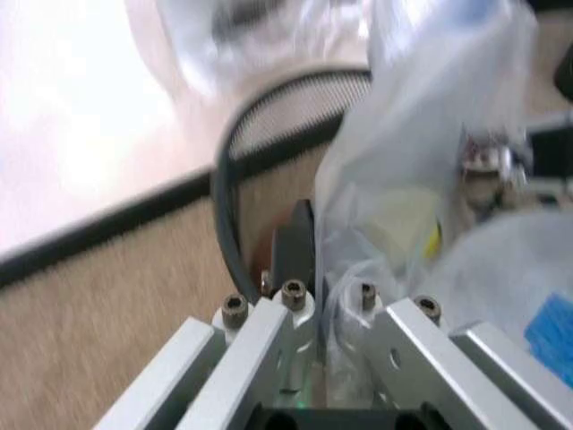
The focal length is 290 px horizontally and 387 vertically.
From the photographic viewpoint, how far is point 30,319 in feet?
1.532

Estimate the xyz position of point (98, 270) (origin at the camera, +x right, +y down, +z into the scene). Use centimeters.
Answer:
(-32.6, 6.8, 50.5)

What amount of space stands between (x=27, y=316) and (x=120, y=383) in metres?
0.201

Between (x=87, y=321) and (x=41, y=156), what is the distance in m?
0.198

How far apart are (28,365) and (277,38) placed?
512mm

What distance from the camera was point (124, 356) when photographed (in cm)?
42.9

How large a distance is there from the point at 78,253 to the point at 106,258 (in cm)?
4.3

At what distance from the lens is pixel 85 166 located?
1.419 feet

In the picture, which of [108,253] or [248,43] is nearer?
[248,43]

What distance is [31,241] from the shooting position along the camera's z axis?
0.458m

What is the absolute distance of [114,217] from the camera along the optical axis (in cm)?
49.6

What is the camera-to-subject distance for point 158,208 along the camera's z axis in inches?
20.52

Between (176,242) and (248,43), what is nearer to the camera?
(248,43)

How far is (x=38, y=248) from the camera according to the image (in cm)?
46.8

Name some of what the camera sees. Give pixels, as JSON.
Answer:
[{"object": "bin", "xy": [268, 125]}]

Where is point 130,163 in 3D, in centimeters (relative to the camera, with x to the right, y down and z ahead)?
(-24.4, -6.5, 45.9)

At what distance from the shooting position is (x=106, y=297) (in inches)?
18.83
